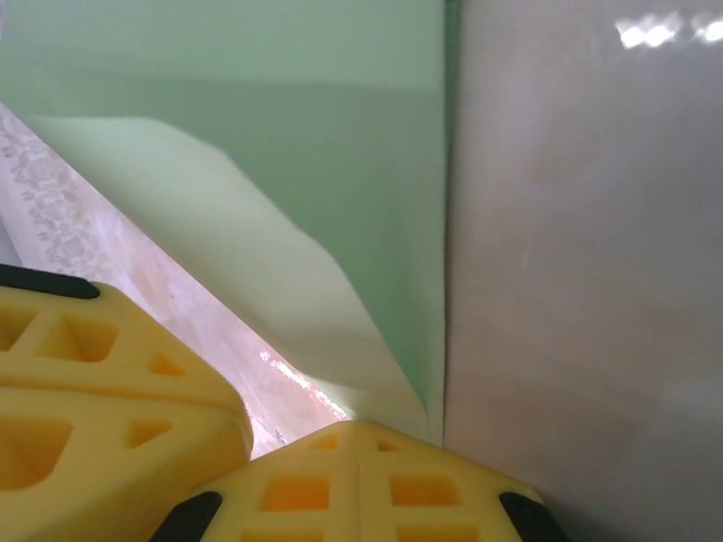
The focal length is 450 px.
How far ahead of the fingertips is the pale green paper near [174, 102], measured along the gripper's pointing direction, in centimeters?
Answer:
2.6 cm
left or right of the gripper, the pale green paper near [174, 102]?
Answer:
Left
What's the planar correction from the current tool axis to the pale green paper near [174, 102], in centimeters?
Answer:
Left by 3.8 cm, then up by 6.5 cm
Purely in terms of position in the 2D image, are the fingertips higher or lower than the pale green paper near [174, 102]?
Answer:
Lower
